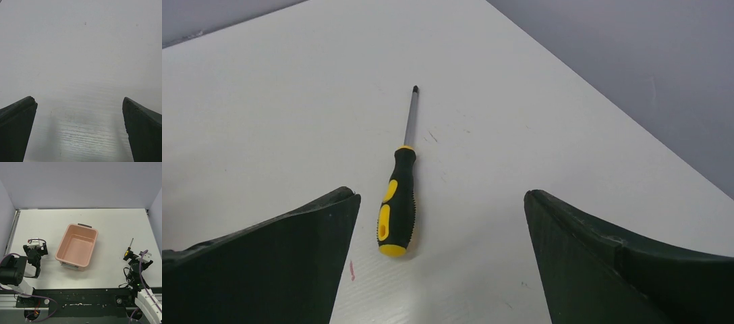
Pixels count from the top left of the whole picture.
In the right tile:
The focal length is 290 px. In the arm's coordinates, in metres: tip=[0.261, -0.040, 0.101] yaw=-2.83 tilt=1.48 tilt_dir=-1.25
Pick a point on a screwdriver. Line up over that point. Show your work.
Screwdriver: at (398, 202)
Going straight down, the gripper lands at: (456, 256)
Offset right in the image ≈ -0.044 m
Offset up in the image ≈ 0.036 m
Image right, in the arm's axes = (cos(yaw), sin(yaw)) = (cos(-2.83), sin(-2.83)) = (-0.952, -0.307)
Image up, in the arm's axes = (-sin(yaw), cos(yaw)) = (0.307, -0.952)
Move = offset right × image right + offset up × image up = -0.044 × (-0.952, -0.307) + 0.036 × (0.307, -0.952) = (0.053, -0.021) m
Goal = tip + move = (0.261, -0.040) + (0.053, -0.021) = (0.314, -0.061) m
Length of the move = √(0.053² + (-0.021)²) = 0.057 m
Lined up already (within 0.02 m)? 0.057 ≥ 0.02, so no
